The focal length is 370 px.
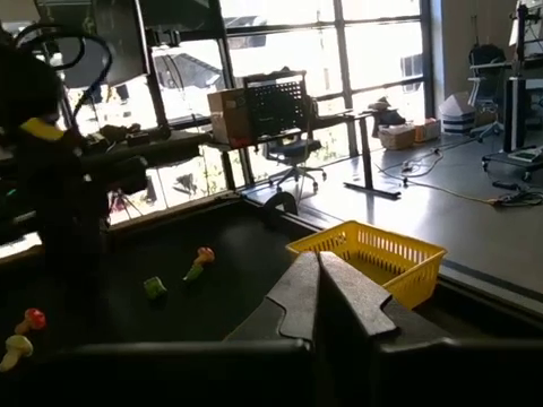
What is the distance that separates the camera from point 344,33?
427.4 centimetres

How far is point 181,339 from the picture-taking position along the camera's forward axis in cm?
40.2

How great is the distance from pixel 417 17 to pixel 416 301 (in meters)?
5.372

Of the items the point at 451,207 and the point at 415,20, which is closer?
the point at 451,207

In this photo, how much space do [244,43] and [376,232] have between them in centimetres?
371.5

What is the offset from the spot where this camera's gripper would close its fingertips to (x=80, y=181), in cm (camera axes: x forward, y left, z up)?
(32.4, 23.5, 4.4)

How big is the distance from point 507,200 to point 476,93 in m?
2.875

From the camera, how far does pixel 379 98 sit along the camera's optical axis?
471.0 centimetres

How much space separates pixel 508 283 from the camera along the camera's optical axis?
6.054 feet

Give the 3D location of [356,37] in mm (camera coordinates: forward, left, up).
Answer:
(4356, -1029, 1991)

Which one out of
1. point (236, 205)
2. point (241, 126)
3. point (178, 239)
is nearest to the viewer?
point (178, 239)

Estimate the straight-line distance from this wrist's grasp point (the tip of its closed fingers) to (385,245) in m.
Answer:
0.362

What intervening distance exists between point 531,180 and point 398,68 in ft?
7.404

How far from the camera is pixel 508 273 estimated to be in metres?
1.937

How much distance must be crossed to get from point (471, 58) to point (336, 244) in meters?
5.615

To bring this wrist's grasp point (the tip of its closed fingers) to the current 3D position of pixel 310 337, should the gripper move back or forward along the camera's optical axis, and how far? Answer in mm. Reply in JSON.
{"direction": "back", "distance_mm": 49}

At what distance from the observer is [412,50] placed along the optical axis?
479.7 cm

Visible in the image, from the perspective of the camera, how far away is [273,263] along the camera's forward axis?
546mm

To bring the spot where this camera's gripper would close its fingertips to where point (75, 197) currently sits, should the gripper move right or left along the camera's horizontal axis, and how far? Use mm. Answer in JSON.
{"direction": "left", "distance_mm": 240}

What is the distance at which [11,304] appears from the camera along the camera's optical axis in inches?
22.27

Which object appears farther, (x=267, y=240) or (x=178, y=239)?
(x=178, y=239)

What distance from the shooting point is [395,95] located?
4819mm

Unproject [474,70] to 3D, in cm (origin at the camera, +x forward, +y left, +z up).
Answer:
(502.0, -286.8, 187.8)

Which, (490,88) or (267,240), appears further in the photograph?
(490,88)

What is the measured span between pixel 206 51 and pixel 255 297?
3303mm

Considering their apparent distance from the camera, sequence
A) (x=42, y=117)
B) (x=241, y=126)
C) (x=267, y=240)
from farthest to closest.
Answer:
(x=241, y=126), (x=267, y=240), (x=42, y=117)

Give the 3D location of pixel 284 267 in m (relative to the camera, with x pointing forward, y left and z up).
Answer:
(0.527, -0.019, -0.092)
